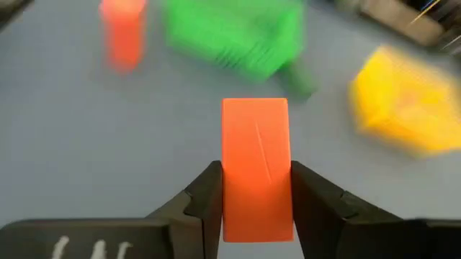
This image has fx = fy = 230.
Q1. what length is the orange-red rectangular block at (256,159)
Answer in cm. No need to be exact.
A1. Somewhere around 6 cm.

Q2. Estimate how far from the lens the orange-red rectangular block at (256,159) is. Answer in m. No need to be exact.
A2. It's 0.09 m away.

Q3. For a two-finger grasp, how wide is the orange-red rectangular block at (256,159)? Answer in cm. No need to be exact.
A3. I'd estimate 3 cm.

